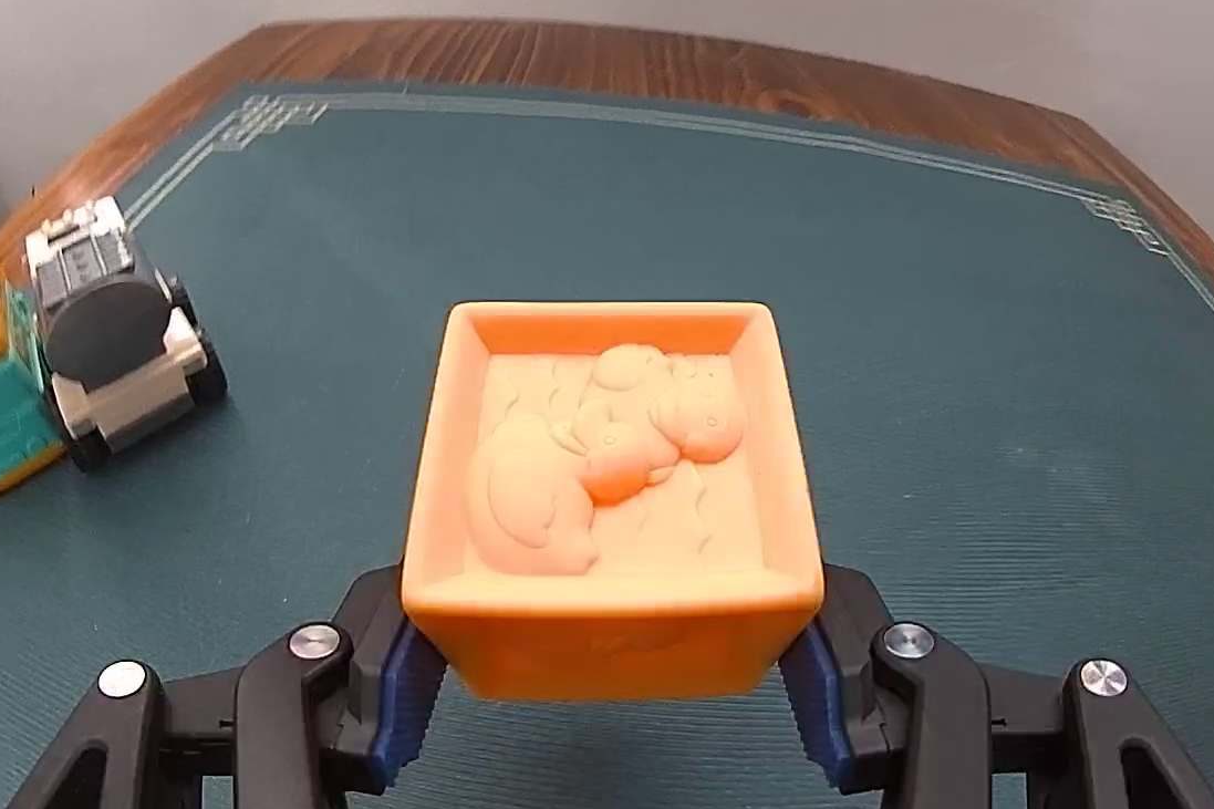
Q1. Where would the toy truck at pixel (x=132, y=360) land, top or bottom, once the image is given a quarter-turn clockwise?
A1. top

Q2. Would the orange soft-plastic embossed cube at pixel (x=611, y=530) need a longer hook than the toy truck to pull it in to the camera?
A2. no

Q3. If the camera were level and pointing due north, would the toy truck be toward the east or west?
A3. west

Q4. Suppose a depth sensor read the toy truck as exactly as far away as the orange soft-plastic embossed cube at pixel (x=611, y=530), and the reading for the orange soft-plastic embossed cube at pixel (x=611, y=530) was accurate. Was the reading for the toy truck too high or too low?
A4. too low

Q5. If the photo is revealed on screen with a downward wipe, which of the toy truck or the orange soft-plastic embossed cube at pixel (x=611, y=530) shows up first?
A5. the toy truck

